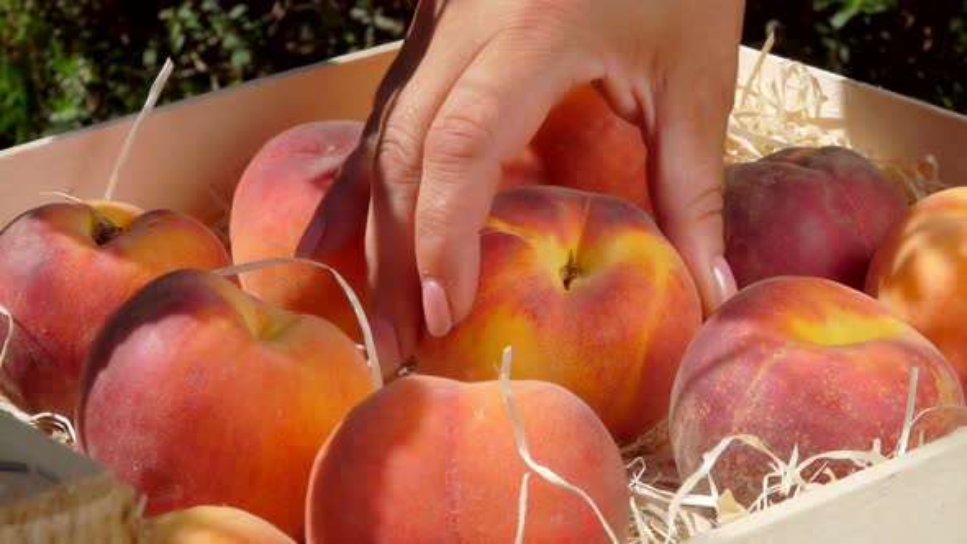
the peach @ (577,303) camera depth (cm)	55
spatial distance the peach @ (577,303) to the surface at (523,441) (cm)	9
the surface at (359,253) vs the surface at (523,441) nearer camera	surface at (523,441)
the surface at (587,335) distance from lens (cm)	54
the surface at (308,446) camera distance (cm)	50
3D distance between the surface at (587,335) and the surface at (359,253) (cm)	9
